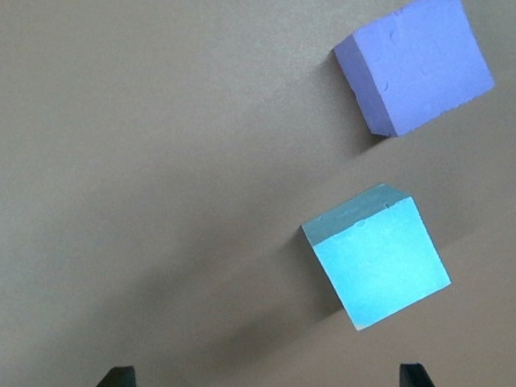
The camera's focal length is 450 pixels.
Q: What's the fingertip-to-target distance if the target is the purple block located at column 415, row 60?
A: 16.9 centimetres.
